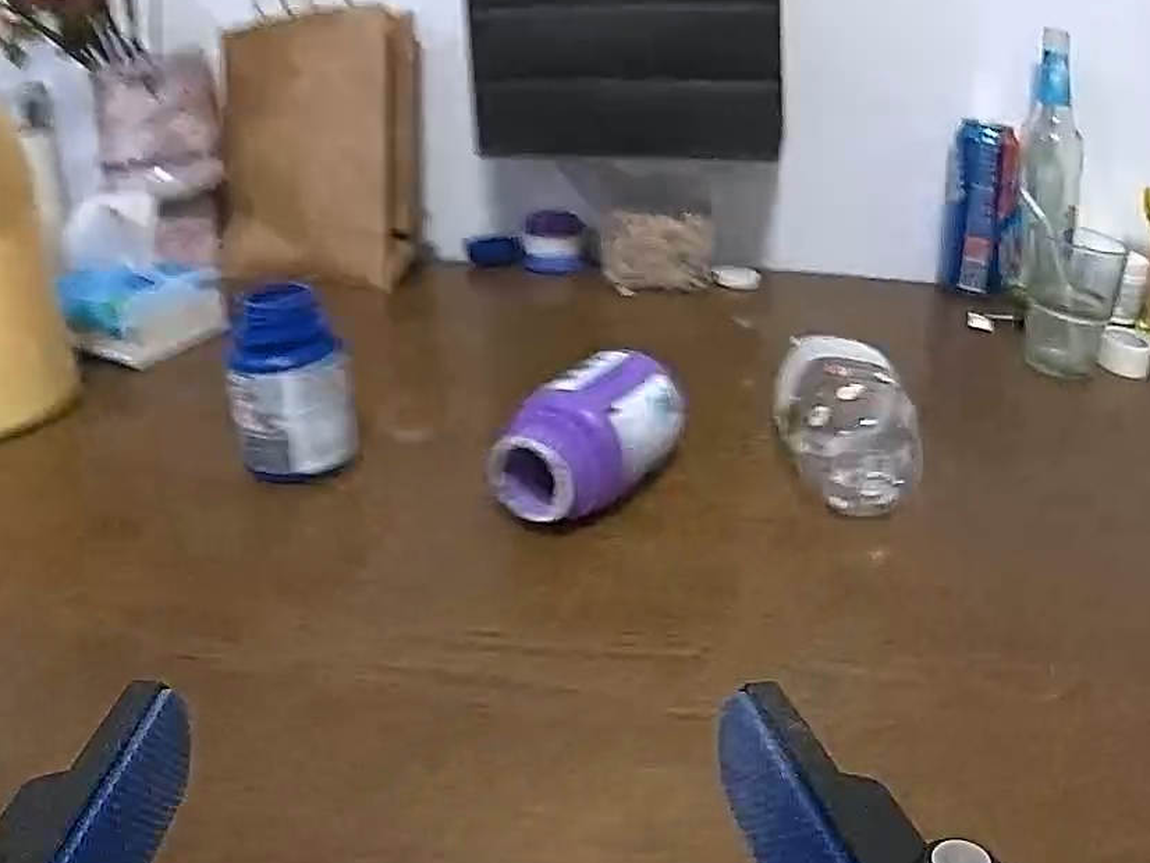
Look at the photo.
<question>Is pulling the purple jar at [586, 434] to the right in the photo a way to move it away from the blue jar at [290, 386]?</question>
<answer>yes</answer>
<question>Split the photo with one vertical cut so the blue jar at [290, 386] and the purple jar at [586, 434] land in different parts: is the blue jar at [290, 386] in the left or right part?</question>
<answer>left</answer>
